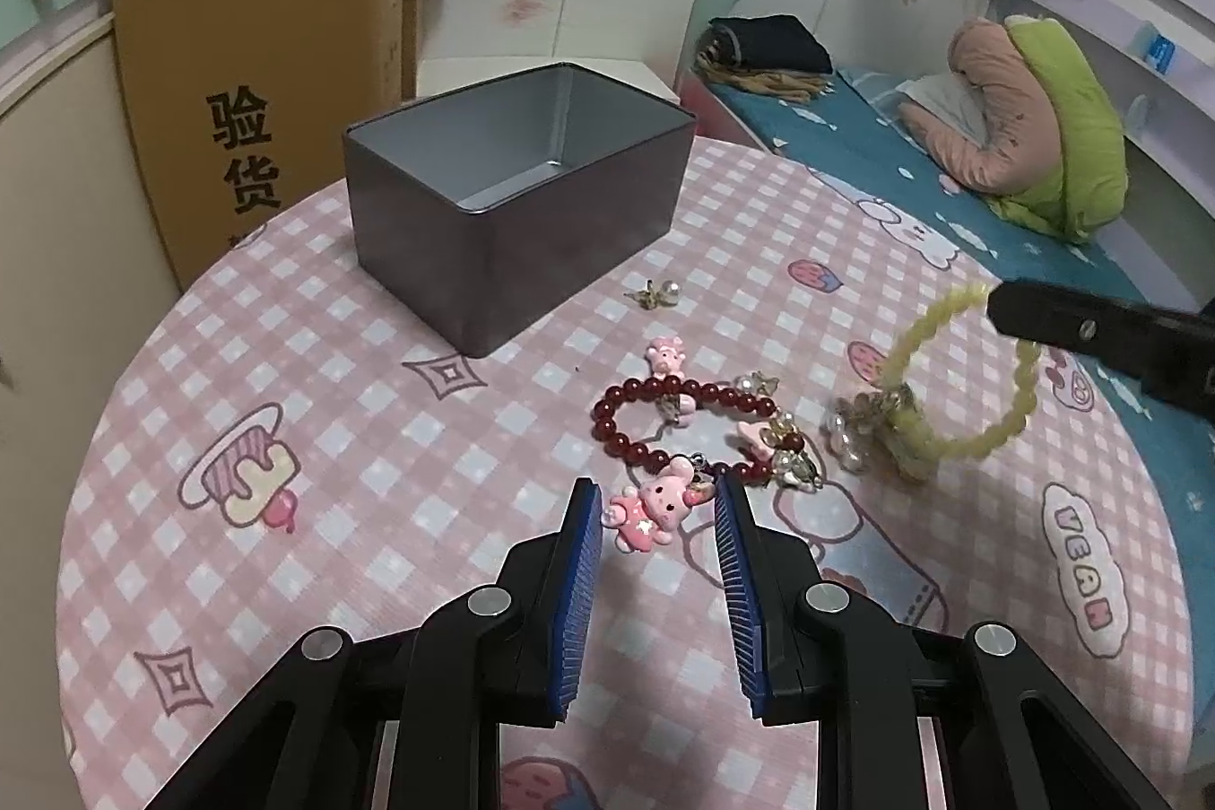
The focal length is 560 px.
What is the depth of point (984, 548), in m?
0.200
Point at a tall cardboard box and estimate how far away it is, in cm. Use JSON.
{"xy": [251, 47], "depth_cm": 52.9}
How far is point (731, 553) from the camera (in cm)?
9.6
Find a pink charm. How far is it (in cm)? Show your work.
Position in the image: (645, 518)
Edge pixels: (643, 487), (674, 538)
Size in pixels = sqrt((674 - 643)**2 + (538 - 487)**2) = 60 px
Actual size ~ 2.1 cm
Depth = focal length * actual size / size in pixels = 560 * 2.1 / 60 = 19.6 cm
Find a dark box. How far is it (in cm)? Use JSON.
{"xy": [436, 194], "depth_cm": 16.9}
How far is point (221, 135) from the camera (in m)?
0.604
